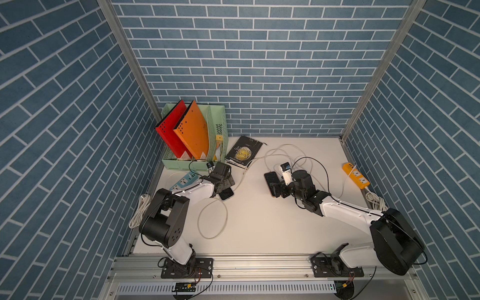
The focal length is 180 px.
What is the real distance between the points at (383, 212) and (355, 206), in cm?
7.2
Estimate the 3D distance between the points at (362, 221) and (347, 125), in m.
0.86
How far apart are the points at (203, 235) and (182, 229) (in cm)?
37.3
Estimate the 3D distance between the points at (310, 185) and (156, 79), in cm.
91.0
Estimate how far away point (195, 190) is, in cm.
57.4
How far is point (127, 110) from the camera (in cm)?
86.2
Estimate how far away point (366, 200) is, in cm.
96.9
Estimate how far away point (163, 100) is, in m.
1.05
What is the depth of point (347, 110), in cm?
111.5
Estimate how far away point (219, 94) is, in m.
1.02
